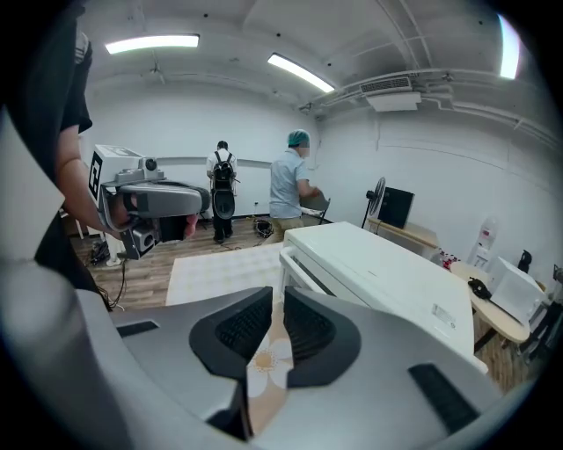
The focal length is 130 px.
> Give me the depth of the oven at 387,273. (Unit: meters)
Roughly 0.192 meters from the viewpoint.
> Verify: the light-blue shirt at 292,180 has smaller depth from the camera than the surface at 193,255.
Yes
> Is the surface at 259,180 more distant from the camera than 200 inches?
No
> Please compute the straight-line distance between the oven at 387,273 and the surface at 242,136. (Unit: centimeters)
The distance is about 328.4 centimeters.
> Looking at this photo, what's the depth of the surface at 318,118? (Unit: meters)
Roughly 3.211 meters.
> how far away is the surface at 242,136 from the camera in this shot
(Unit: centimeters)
Somewhere near 256.5 centimeters.
